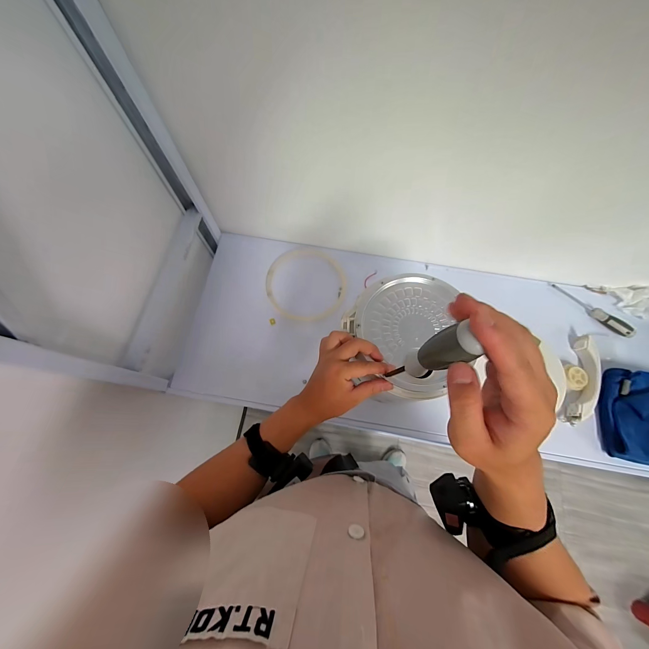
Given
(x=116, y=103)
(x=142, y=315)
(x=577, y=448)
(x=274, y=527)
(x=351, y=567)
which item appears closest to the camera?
(x=351, y=567)

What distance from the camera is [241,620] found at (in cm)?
17.8

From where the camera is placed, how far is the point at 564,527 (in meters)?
1.51

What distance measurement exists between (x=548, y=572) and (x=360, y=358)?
291 millimetres

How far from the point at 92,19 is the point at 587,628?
807mm

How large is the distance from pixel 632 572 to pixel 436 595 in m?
2.06

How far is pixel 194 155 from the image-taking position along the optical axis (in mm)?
504

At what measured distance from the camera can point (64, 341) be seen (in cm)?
38.5

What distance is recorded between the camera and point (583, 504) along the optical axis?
56.35 inches

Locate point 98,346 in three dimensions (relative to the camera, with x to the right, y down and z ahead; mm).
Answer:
(-373, 36, 454)

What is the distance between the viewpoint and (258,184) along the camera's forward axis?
24.59 inches

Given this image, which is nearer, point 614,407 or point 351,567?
point 351,567

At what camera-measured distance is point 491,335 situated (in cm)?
17.9

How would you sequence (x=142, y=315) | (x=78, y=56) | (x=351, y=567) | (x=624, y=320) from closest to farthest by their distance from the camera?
(x=351, y=567)
(x=78, y=56)
(x=142, y=315)
(x=624, y=320)

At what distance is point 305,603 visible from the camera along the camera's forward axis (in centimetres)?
19.0

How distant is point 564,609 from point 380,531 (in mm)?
178

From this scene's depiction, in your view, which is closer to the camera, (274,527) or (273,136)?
(274,527)

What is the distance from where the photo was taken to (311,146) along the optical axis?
24.37 inches

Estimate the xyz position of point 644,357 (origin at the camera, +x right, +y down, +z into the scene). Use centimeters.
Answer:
(74.6, 7.8, 64.1)

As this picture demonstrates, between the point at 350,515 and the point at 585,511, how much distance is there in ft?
6.27

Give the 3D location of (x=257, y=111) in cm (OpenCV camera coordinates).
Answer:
(-13.3, -42.2, 54.6)

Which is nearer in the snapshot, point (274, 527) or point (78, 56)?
point (274, 527)

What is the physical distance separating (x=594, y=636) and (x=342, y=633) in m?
0.26
